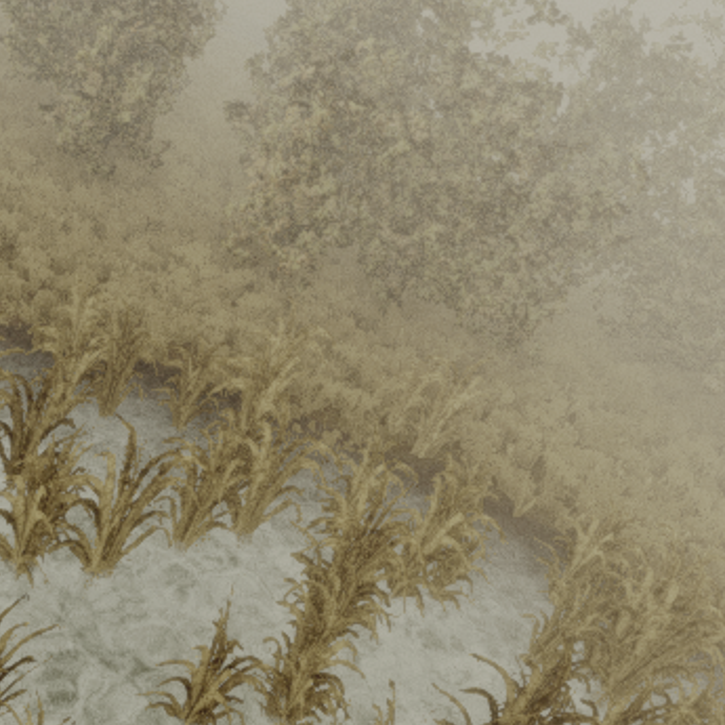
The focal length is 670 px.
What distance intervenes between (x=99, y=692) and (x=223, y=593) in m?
1.36

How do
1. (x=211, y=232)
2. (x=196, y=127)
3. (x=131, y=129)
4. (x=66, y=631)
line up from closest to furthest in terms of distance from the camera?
(x=66, y=631), (x=131, y=129), (x=211, y=232), (x=196, y=127)

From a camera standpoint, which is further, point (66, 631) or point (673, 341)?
point (673, 341)

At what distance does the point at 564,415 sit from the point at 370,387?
3.47m

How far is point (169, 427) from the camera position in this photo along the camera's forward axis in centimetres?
790

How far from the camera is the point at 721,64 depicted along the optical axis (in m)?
12.8

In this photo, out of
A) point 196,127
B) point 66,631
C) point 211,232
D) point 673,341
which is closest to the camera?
point 66,631

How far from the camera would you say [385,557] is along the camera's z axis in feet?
19.6

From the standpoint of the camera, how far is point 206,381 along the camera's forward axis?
7478mm

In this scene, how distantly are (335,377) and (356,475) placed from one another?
2.56m

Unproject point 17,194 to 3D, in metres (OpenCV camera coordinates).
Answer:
(-5.00, -2.45, 9.16)

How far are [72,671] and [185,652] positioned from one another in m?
0.93

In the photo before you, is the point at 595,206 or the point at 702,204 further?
the point at 702,204

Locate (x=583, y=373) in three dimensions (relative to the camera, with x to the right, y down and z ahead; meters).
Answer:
(4.03, 0.08, 12.90)

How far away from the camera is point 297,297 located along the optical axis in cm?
1077

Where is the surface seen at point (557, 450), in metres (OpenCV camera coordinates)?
(2.87, 1.20, 10.55)

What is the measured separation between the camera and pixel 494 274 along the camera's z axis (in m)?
10.9

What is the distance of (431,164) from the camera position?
10662 millimetres

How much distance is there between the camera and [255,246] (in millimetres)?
11099

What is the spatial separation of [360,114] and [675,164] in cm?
742

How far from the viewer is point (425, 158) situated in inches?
416

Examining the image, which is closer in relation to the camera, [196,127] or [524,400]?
[524,400]

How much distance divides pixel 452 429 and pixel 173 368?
3703 mm
